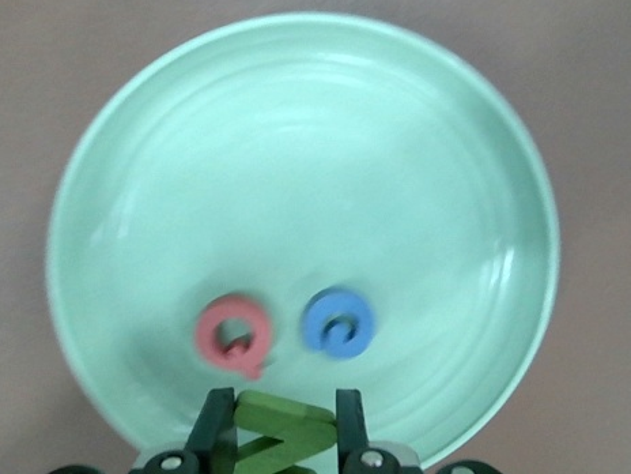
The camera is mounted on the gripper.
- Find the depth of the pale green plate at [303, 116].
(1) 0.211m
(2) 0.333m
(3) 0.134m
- (1)
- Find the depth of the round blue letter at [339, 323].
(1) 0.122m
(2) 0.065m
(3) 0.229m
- (3)
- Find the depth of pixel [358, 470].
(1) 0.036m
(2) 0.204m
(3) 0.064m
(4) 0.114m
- (4)
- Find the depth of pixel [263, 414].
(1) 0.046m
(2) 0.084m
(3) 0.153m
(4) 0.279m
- (3)
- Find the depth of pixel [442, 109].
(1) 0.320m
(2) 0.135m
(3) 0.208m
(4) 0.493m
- (3)
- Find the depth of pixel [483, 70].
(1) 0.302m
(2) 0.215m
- (2)
